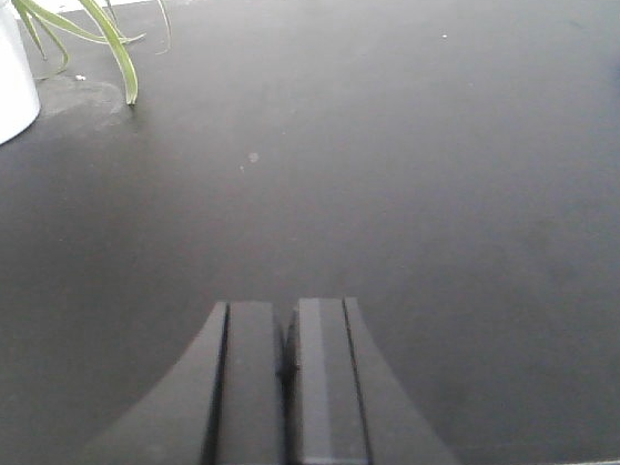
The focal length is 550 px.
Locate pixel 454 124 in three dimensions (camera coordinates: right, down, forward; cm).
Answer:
(11.3, -8.4, 42.8)

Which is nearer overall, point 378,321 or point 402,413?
point 402,413

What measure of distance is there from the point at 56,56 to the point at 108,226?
0.397 m

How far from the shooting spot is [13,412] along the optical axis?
0.874 ft

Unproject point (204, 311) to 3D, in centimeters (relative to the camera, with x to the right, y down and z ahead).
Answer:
(-5.9, 4.4, 30.6)

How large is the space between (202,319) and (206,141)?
0.650ft

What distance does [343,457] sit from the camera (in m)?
0.078

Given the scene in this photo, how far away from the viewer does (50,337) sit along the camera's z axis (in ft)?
0.990

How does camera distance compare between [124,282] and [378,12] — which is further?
[378,12]

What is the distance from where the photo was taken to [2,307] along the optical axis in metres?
0.325

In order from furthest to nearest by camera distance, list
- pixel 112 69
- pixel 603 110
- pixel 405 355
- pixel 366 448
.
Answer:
pixel 112 69 > pixel 603 110 > pixel 405 355 > pixel 366 448

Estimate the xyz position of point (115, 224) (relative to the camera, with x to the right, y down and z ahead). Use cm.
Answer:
(-13.5, -0.5, 37.7)

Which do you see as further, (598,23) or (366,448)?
(598,23)

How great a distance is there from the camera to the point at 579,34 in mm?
534

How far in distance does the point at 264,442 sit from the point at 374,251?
0.248m

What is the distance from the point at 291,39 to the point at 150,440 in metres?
0.594

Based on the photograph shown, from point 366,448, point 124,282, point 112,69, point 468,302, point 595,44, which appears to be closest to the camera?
point 366,448

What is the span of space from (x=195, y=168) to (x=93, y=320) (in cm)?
15.6

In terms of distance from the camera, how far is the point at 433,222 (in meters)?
0.342

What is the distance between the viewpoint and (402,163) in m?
0.395

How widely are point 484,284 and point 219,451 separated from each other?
9.46 inches

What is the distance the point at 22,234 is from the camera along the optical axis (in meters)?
0.381

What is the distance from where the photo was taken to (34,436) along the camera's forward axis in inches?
10.04
